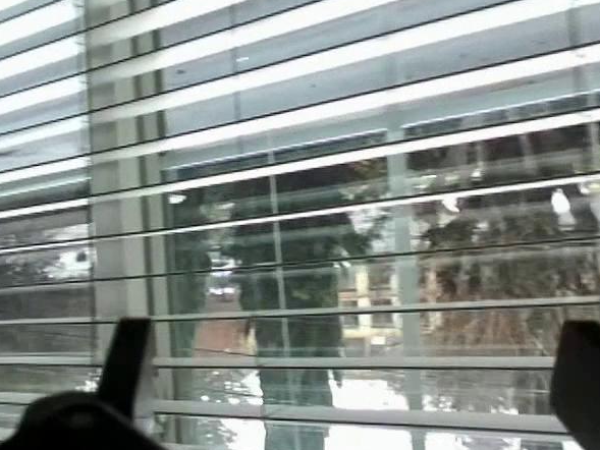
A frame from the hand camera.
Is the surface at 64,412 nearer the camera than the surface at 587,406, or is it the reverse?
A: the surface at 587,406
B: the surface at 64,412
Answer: B
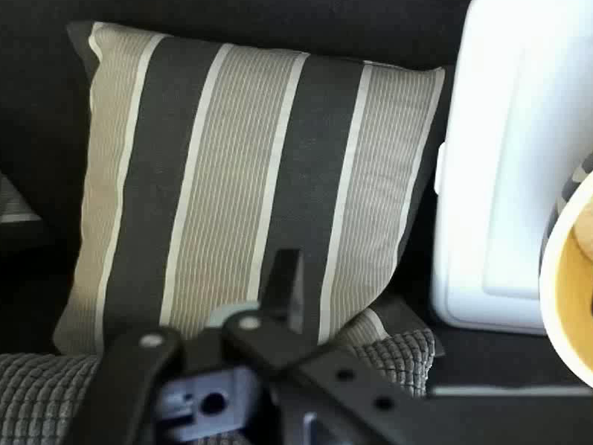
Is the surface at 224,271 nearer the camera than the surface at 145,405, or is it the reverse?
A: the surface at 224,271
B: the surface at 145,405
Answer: B
